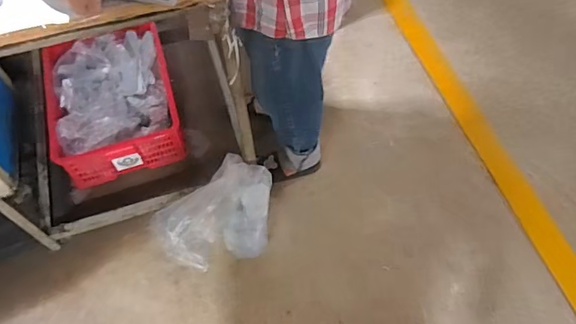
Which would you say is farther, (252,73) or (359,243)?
(359,243)

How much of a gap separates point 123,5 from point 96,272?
3.147ft

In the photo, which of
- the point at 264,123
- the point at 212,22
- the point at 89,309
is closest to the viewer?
the point at 212,22

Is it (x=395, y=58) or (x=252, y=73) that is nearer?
(x=252, y=73)

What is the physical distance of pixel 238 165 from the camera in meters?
1.494

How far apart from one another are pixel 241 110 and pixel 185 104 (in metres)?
0.806

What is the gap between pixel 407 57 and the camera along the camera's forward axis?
199.9 cm

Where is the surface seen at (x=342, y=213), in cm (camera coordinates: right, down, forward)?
(18.8, 17.9, 162.6)

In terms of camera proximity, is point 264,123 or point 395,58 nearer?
point 264,123

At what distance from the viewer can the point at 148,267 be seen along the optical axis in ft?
5.015

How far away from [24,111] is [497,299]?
182.2cm

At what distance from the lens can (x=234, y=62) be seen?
3.618 ft

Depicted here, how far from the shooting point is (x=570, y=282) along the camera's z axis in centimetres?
149.8

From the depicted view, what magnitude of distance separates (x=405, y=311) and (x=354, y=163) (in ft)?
1.758

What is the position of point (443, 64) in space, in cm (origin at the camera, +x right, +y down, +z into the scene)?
(62.8, -39.5, 190.5)

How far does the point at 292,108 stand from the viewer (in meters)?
1.313

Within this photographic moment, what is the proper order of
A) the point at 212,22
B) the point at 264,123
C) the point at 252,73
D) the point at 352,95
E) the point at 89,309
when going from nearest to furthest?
the point at 212,22 < the point at 252,73 < the point at 89,309 < the point at 264,123 < the point at 352,95

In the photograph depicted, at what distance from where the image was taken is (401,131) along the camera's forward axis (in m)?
1.754

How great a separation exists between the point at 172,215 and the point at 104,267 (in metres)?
0.275

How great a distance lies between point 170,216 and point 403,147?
856mm

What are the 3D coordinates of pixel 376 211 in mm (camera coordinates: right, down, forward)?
(304, 172, 1626)

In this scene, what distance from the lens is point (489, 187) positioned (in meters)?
1.625

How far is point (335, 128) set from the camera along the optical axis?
1772 mm
